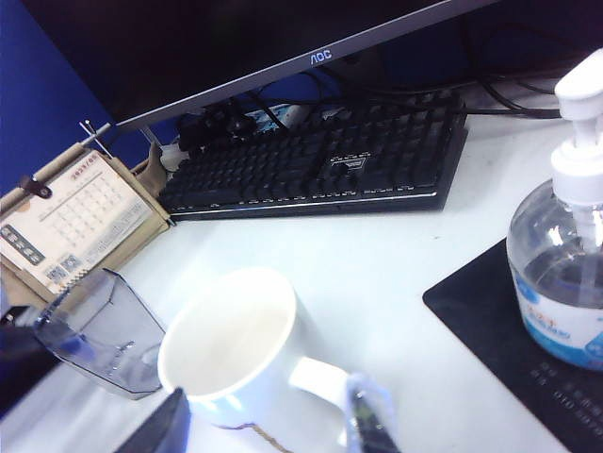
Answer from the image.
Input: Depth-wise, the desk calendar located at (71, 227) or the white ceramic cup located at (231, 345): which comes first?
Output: The white ceramic cup is the nearer one.
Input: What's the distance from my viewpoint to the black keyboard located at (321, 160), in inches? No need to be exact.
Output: I'd estimate 19 in.
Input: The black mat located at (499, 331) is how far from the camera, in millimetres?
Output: I'd say 289 mm.
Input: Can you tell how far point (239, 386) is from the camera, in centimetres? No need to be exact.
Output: 20 cm from the camera.
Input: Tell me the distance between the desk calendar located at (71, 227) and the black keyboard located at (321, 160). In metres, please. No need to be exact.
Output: About 0.33 m, straight-line.
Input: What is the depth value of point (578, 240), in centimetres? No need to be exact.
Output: The depth is 21 cm.
